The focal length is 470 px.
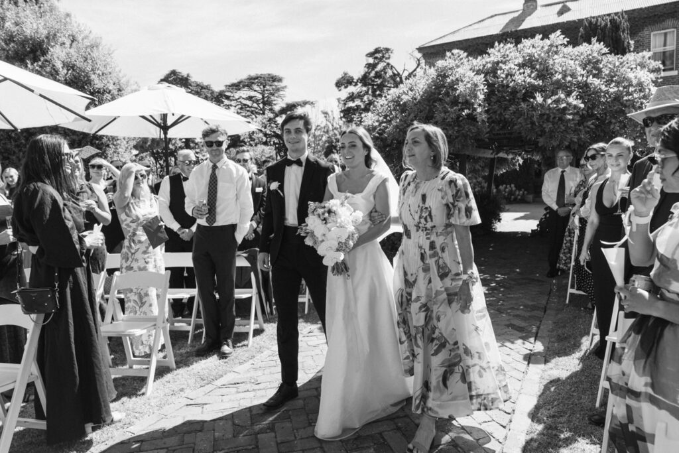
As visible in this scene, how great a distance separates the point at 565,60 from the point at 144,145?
28879 mm

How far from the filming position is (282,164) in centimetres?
420

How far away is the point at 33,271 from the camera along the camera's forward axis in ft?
11.6

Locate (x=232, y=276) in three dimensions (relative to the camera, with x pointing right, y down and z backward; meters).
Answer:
(-1.28, 0.60, -5.67)

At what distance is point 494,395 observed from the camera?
334 centimetres

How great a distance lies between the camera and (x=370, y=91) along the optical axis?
3669 centimetres

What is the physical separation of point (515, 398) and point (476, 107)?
6.42 m

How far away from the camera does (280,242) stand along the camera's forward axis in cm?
408

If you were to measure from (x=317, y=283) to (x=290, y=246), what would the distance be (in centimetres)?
39

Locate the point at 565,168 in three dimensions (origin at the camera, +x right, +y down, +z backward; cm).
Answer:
(441, -114, -926)

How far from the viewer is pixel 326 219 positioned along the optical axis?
3.49 meters

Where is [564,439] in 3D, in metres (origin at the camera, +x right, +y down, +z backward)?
(1.64, 1.55, -3.46)

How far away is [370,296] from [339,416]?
3.00 feet

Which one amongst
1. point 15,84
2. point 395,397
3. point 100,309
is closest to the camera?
point 395,397

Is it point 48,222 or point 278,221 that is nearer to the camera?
point 48,222

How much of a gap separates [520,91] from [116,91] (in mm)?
21431

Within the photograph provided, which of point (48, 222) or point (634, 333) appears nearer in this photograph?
point (634, 333)

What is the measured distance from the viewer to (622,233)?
15.8 feet

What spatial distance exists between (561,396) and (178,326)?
4428mm

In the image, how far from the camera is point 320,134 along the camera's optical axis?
597 inches

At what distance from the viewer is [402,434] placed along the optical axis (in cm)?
358

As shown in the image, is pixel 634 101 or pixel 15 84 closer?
pixel 15 84

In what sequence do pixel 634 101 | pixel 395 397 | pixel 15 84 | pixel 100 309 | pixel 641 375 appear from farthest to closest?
pixel 634 101 > pixel 100 309 > pixel 15 84 > pixel 395 397 > pixel 641 375
